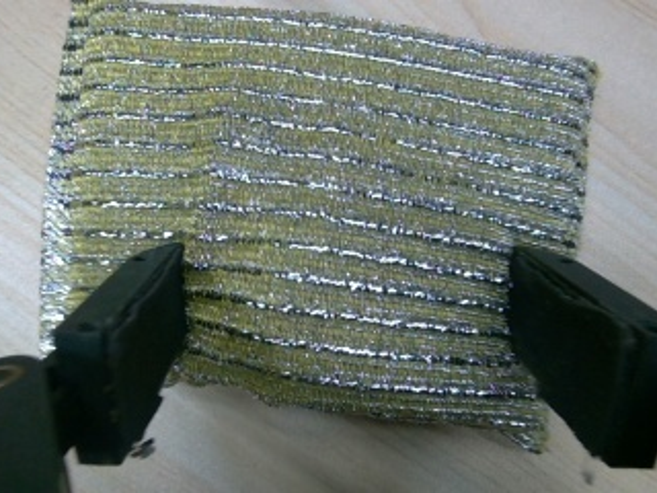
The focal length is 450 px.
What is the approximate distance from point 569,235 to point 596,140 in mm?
38

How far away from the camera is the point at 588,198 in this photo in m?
0.115

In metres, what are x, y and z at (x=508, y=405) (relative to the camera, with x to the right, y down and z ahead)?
(0.035, 0.031, 0.088)

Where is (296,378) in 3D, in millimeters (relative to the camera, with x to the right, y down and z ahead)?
(-6, 25, 85)

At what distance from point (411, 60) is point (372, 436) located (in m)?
0.087

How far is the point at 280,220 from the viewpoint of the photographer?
0.289ft

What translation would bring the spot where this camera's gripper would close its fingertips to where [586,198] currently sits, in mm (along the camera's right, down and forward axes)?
(61, -19, 2)

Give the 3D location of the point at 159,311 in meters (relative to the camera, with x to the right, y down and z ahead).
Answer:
(-0.029, 0.011, 0.074)

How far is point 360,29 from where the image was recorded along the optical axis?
3.82 inches

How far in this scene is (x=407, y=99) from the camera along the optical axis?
0.096m

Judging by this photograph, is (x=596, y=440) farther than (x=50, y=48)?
No

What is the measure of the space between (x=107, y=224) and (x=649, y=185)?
0.425 feet

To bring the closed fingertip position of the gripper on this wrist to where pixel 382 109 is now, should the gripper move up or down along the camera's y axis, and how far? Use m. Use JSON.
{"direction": "up", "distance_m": 0.035}

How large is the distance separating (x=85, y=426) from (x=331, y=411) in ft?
0.194

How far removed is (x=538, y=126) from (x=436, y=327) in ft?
0.163

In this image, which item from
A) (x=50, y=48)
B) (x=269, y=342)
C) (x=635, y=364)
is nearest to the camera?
(x=635, y=364)

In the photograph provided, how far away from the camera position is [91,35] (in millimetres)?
95

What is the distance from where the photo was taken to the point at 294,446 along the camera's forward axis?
0.349 feet

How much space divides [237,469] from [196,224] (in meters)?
0.060

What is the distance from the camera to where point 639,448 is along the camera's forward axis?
66 millimetres

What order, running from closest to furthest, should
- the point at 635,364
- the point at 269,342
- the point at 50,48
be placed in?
1. the point at 635,364
2. the point at 269,342
3. the point at 50,48

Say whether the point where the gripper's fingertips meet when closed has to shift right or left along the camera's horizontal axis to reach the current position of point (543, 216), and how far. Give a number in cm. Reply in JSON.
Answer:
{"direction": "right", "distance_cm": 4.1}

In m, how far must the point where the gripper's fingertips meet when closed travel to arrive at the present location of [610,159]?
0.074

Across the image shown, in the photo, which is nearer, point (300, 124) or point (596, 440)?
point (596, 440)

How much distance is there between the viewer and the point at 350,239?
0.088m

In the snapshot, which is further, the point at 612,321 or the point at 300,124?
the point at 300,124

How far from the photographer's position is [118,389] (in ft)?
0.202
